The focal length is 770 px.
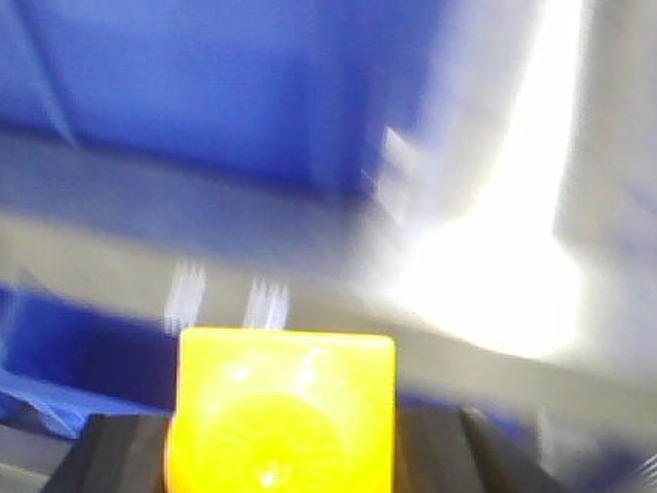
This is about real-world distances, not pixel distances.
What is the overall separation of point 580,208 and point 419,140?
6.4 centimetres

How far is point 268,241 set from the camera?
10.61 inches

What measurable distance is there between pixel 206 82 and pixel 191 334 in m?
0.171

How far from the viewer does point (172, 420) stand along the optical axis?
0.335ft

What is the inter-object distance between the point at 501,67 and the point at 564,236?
9.0 centimetres

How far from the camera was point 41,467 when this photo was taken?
0.707 metres

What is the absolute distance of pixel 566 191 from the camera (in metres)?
0.295

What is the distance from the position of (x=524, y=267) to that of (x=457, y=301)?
2.8cm

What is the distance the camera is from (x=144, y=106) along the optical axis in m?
0.277

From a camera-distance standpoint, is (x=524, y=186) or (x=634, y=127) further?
(x=634, y=127)

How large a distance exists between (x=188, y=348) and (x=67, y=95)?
20.8 cm

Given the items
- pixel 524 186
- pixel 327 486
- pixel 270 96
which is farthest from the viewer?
pixel 524 186

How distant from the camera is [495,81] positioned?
0.328 metres

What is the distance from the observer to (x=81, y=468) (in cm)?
9.5

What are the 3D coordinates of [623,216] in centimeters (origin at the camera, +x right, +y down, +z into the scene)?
(10.7, -1.1, 28.9)

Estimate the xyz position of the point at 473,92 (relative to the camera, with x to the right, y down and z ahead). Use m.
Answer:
(0.059, -0.063, 0.321)

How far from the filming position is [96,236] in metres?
0.274

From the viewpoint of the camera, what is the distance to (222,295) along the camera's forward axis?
287 millimetres

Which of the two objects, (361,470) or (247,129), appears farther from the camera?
(247,129)

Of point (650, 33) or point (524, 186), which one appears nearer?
point (524, 186)

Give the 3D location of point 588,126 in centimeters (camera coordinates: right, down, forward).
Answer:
(10.5, -4.9, 32.3)

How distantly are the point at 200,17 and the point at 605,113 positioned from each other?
0.179 meters

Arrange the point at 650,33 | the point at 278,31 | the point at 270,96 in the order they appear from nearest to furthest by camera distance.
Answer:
the point at 278,31, the point at 270,96, the point at 650,33
